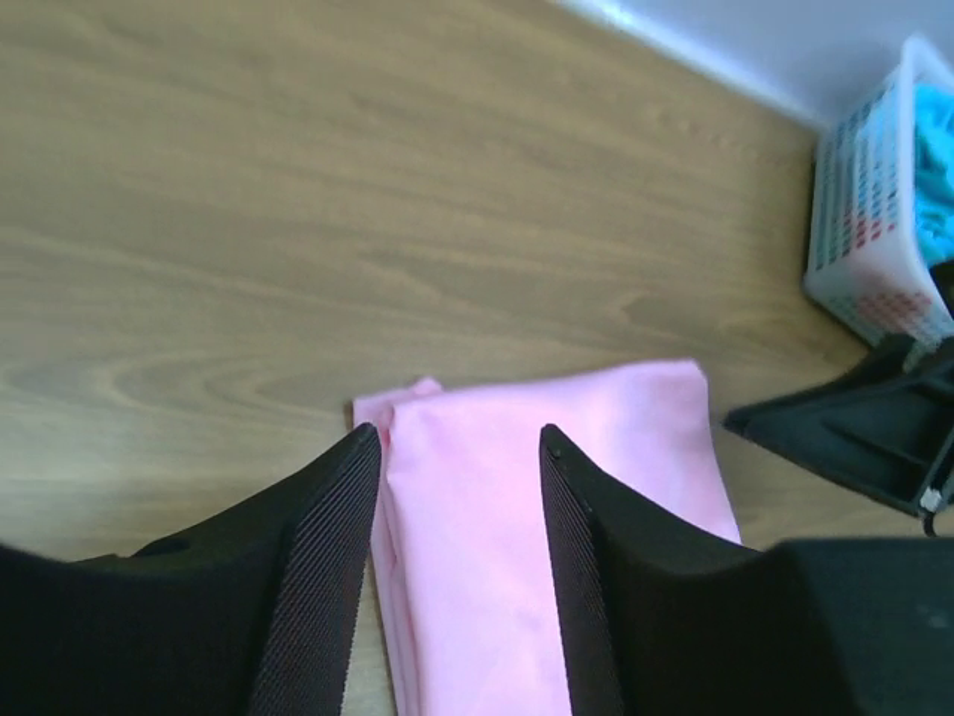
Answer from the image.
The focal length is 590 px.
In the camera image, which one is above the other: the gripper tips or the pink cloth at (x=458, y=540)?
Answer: the gripper tips
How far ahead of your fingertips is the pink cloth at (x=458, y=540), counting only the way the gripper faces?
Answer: 1.7 inches
